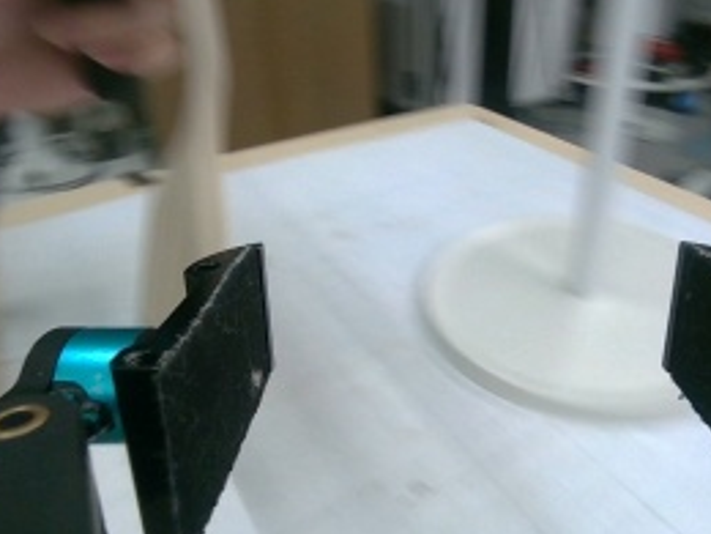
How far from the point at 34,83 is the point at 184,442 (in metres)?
0.25

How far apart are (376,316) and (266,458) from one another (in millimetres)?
123

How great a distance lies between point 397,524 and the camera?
0.26 meters

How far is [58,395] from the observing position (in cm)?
6.9

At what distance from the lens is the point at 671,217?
471 millimetres

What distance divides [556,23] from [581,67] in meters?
0.58

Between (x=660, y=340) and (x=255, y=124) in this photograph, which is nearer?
(x=660, y=340)

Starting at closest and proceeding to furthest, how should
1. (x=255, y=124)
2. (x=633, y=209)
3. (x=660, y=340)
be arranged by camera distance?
(x=660, y=340)
(x=633, y=209)
(x=255, y=124)

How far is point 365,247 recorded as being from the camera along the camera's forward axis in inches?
18.13

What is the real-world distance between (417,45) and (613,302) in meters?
2.03

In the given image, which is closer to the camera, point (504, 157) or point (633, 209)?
point (633, 209)

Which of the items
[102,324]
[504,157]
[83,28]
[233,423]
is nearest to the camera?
[233,423]

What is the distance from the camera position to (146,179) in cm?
60.4

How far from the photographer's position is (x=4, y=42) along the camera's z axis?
0.25 m

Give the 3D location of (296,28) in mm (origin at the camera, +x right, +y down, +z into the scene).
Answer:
(-174, -718, 1804)

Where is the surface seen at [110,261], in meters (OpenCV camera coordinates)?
(-0.184, -0.004, 0.467)

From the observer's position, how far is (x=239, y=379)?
89 millimetres

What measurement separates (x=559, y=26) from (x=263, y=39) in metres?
1.22

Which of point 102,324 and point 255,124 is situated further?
point 255,124

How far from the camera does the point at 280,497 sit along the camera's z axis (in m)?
0.27

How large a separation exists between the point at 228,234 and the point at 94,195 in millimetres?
166

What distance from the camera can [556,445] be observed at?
284 mm

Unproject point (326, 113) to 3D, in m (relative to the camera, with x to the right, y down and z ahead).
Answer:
(-0.091, -0.509, 1.987)
